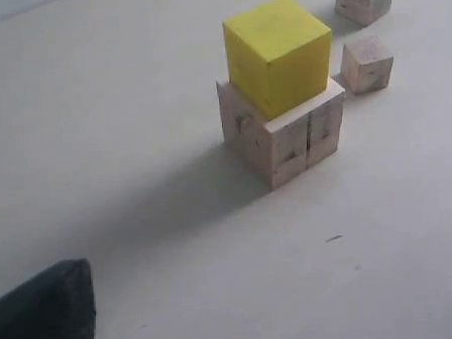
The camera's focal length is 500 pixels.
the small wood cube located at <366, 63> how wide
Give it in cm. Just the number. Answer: 5.6
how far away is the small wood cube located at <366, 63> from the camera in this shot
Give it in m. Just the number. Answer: 0.497
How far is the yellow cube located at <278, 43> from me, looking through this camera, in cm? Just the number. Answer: 36.0
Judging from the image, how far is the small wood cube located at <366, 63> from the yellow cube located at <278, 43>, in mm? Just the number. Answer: 163
